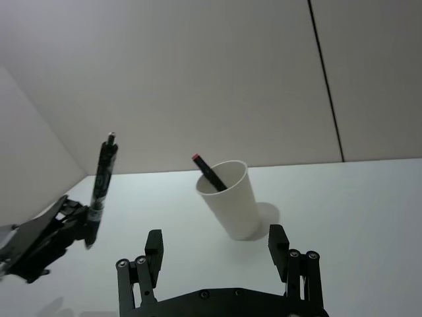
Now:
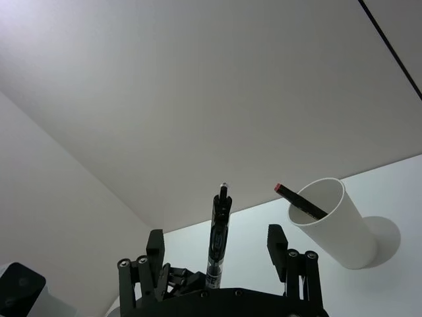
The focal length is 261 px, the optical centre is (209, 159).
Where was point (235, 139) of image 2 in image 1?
[176, 104]
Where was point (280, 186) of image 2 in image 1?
[197, 157]
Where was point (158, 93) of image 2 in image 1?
[111, 34]
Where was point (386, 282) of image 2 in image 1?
[256, 253]
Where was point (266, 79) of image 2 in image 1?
[216, 56]
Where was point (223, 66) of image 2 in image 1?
[180, 29]
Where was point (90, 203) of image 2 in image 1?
[14, 127]
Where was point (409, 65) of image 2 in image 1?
[330, 84]
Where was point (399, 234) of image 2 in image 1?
[280, 219]
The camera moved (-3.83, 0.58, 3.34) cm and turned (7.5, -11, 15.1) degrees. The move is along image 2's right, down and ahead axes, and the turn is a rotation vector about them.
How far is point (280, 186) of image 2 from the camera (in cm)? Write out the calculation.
Match in image 1: (197, 157)
Lens distortion: small
Corrected for the turn = (197, 157) rotated by (-7.5, 11, -15.1) degrees = (251, 188)
Shift in x = 251 − 280 = -29 px
Pixels from centre = 251 − 209 = 42 px
Depth = (focal length × move right − pixels from centre × move ahead) / shift = (261 × (-3.83) − 42 × 3.34) / (-29) = (-999.63 − 140.28) / (-29) = -1139.91 / (-29) = 39.3 cm
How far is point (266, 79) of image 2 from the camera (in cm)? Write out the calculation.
Match in image 1: (216, 56)
Lens distortion: small
Corrected for the turn = (216, 56) rotated by (-7.5, 11, -15.1) degrees = (243, 88)
Shift in x = 243 − 266 = -23 px
Pixels from centre = 243 − 209 = 34 px
Depth = (focal length × move right − pixels from centre × move ahead) / shift = (261 × (-3.83) − 34 × 3.34) / (-23) = (-999.63 − 113.56) / (-23) = -1113.19 / (-23) = 48.4 cm
